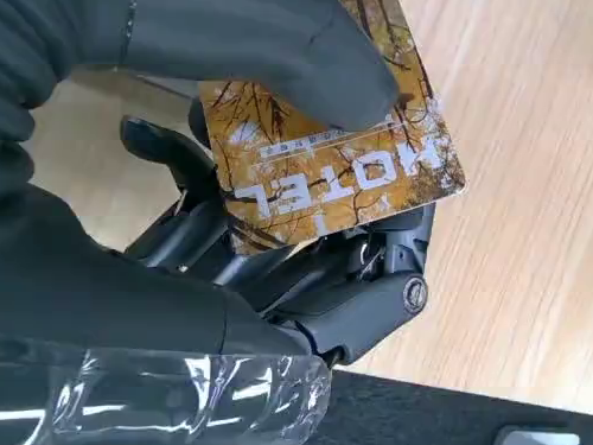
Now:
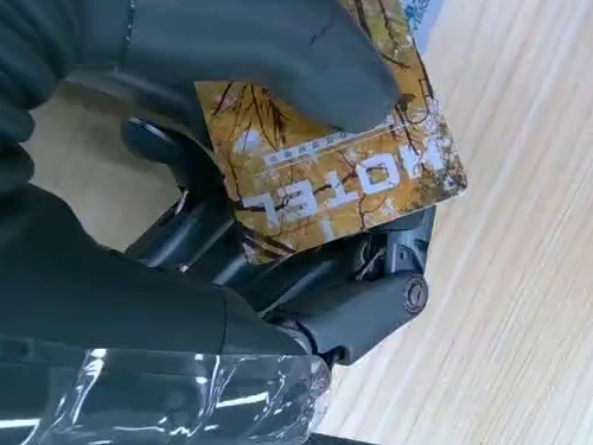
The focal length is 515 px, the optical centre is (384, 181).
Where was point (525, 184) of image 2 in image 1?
[460, 116]
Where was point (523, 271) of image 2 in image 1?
[465, 197]
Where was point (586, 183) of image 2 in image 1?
[513, 116]
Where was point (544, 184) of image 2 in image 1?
[477, 116]
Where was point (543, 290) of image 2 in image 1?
[484, 215]
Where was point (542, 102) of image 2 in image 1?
[469, 41]
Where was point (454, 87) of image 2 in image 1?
hidden
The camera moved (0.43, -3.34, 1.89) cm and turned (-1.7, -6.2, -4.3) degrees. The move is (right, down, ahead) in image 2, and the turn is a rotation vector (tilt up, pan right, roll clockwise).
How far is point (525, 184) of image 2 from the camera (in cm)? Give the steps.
Match in image 1: (460, 116)
Lens distortion: small
Without the rotation = (460, 116) rotated by (1.7, 6.2, 4.3) degrees = (524, 107)
Parallax in y = 107 - 184 = -77 px
Pixels from centre = 107 - 181 = -74 px
Depth = (focal length · move down - pixels from centre · move ahead) / parallax = (515 · (-3.34) - (-74) · 1.89) / (-77) = (-1720.1 - (-139.86)) / (-77) = -1580.24 / (-77) = 20.5 cm
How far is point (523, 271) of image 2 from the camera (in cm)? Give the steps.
Match in image 1: (465, 197)
Lens distortion: small
Without the rotation = (465, 197) rotated by (1.7, 6.2, 4.3) degrees = (522, 190)
Parallax in y = 190 - 271 = -81 px
Pixels from centre = 190 - 181 = 9 px
Depth = (focal length · move down - pixels from centre · move ahead) / parallax = (515 · (-3.34) - 9 · 1.89) / (-81) = (-1720.1 - 17.01) / (-81) = -1737.11 / (-81) = 21.4 cm
